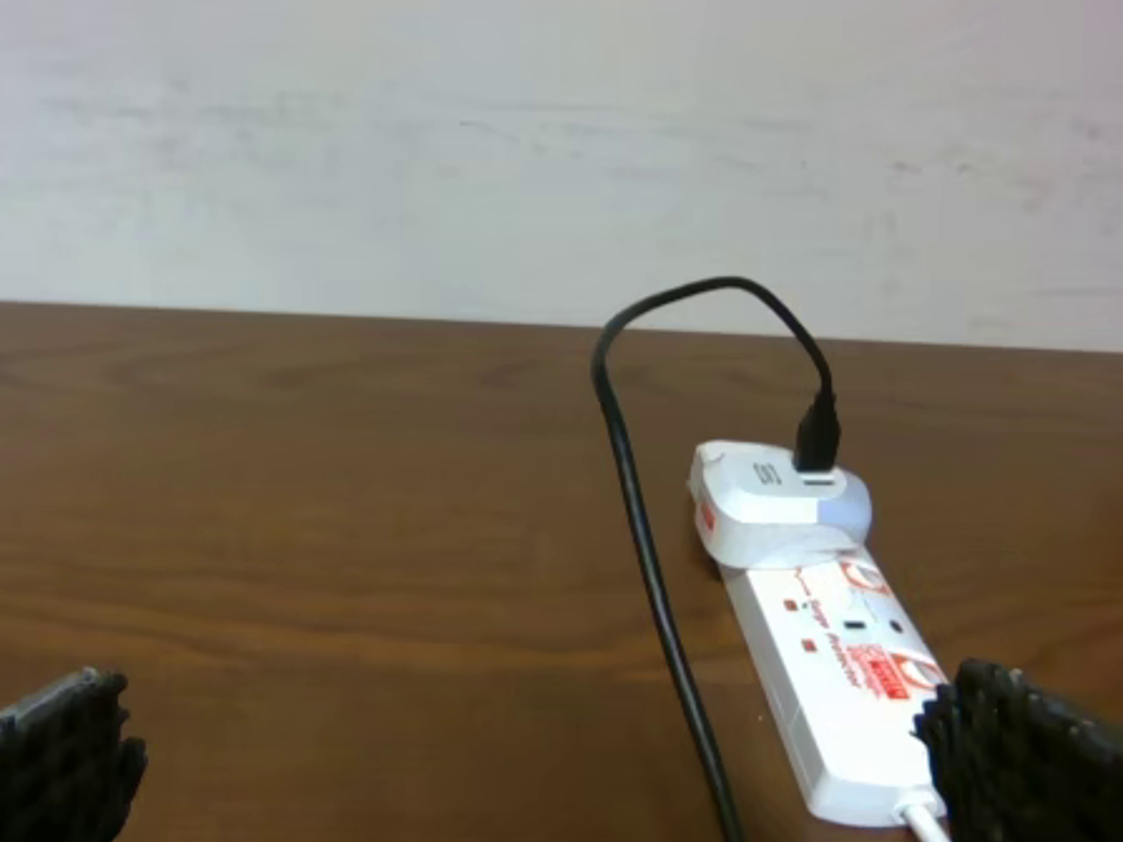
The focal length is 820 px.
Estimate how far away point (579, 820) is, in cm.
26.6
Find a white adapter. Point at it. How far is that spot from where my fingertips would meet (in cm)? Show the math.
Where the fingertips would meet: pixel (510, 748), depth: about 9.5 cm
White adapter: pixel (847, 664), depth: about 29.7 cm
Ahead = object depth - fingertip depth = 29.7 - 9.5 = 20.2 cm
Right of the fingertips: about 12.3 cm
Down from the fingertips: about 4.4 cm
Distance = sqrt(ahead^2 + right^2 + down^2) = sqrt(20.2^2 + 12.3^2 + 4.4^2) = 24.1 cm
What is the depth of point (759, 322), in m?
0.63
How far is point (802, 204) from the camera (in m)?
0.59
